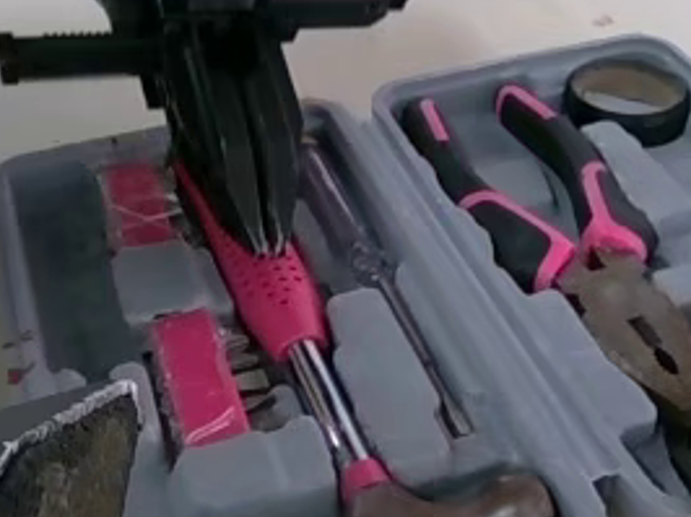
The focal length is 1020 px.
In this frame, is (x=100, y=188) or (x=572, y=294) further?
(x=100, y=188)

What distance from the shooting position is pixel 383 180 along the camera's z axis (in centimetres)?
32.1

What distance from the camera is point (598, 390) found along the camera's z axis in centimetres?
25.6

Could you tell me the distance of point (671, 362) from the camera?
0.265m

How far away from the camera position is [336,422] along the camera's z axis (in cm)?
25.3

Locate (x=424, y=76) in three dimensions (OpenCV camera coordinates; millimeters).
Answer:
(28, -64, 363)

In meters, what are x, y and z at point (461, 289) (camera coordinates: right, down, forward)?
(0.032, 0.009, 0.282)

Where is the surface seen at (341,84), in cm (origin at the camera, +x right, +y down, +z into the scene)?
(-0.1, -6.6, 39.7)

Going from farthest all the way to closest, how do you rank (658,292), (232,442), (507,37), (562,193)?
1. (507,37)
2. (562,193)
3. (658,292)
4. (232,442)

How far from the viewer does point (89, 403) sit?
90 millimetres

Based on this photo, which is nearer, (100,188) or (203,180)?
(203,180)

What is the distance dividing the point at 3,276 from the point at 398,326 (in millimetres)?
114

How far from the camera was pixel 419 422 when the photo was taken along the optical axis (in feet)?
0.828

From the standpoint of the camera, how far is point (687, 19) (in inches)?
16.98

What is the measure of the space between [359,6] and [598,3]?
7.08 inches

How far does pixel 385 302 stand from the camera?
0.285 metres

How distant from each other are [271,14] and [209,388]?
0.358ft

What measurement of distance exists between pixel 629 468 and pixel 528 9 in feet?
0.849

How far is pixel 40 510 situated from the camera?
0.076 m

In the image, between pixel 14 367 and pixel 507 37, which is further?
pixel 507 37

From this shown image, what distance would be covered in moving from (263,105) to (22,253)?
85mm

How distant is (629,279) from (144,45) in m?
0.155

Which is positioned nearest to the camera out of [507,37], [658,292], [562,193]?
[658,292]
